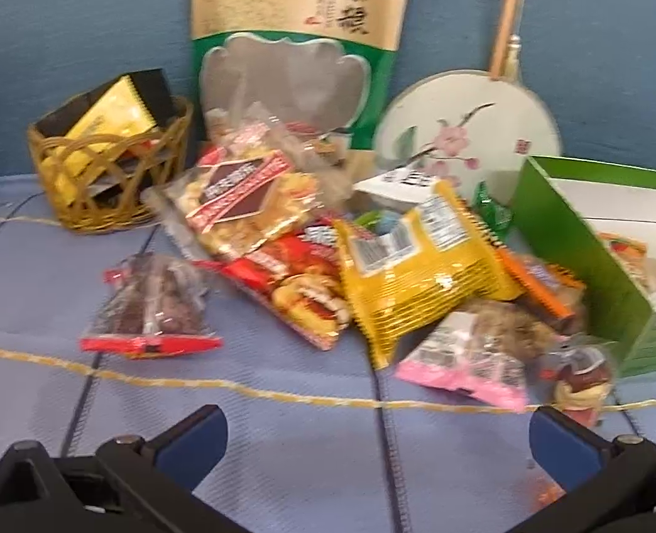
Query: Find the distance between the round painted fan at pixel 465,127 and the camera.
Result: Approximately 41.6 cm.
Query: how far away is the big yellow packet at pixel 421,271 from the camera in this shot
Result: Approximately 26.4 cm.
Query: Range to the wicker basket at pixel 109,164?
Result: Approximately 30.8 cm.
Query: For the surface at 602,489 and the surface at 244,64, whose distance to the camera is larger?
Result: The surface at 244,64.
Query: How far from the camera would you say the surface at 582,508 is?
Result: Approximately 5.8 cm.
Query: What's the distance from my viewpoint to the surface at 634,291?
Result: Approximately 25.1 cm.
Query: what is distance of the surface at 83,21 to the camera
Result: Approximately 36.7 cm.
